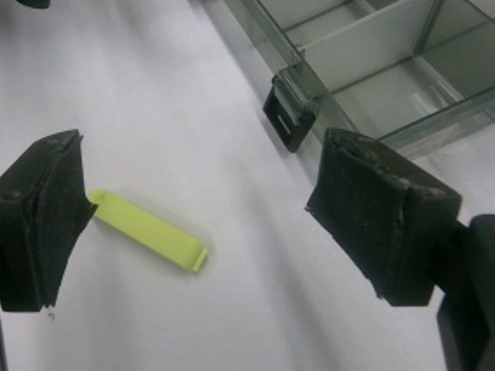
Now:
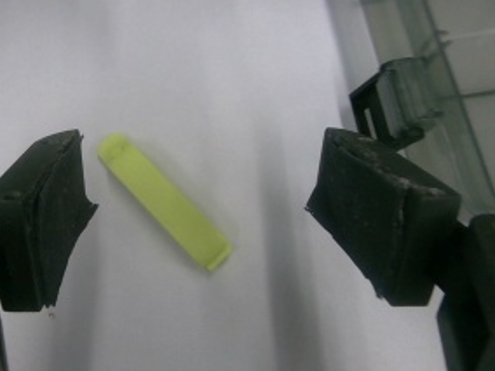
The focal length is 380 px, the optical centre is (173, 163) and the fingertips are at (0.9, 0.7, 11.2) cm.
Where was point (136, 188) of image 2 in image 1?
[120, 224]
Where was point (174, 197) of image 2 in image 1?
[152, 222]
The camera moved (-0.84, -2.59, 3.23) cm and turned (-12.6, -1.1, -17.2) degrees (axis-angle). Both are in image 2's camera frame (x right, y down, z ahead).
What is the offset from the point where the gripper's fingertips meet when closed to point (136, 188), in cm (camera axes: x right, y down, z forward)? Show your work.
Match in image 1: (120, 224)
Lens distortion: small
With the camera's turn undone = (120, 224) rotated by (12.6, 1.1, 17.2) degrees = (125, 124)
Disparity in y = 124 - 188 = -64 px
Pixels from centre = 124 - 163 = -39 px
Depth = (focal length · move down - pixels from centre · move ahead) / disparity = (380 · (-2.59) - (-39) · 3.23) / (-64) = (-984.2 - (-125.97)) / (-64) = -858.23 / (-64) = 13.4 cm
Right of the camera = (x - centre x) · depth / focal length = (136 - 173) · 13.4 / 380 = -1.3 cm
Down from the camera = (y - centre y) · depth / focal length = (188 - 163) · 13.4 / 380 = 0.9 cm
From the fingertips = (right, down, depth) - fingertips = (-1.3, 0.9, 13.4) - (0.9, 0.7, 11.2) = (-2.2, 0.2, 2.2) cm
Between the fingers? no
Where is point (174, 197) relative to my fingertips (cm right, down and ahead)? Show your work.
Match in image 1: (152, 222)
Lens distortion: small
With the camera's turn undone = (152, 222) rotated by (12.6, 1.1, 17.2) degrees = (155, 131)
Disparity in y = 131 - 197 = -66 px
Pixels from centre = 131 - 163 = -32 px
Depth = (focal length · move down - pixels from centre · move ahead) / disparity = (380 · (-2.59) - (-32) · 3.23) / (-66) = (-984.2 - (-103.36)) / (-66) = -880.84 / (-66) = 13.3 cm
Right of the camera = (x - centre x) · depth / focal length = (174 - 173) · 13.3 / 380 = 0.0 cm
Down from the camera = (y - centre y) · depth / focal length = (197 - 163) · 13.3 / 380 = 1.2 cm
From the fingertips = (right, down, depth) - fingertips = (0.0, 1.2, 13.3) - (0.9, 0.7, 11.2) = (-0.9, 0.5, 2.1) cm
Between the fingers? no
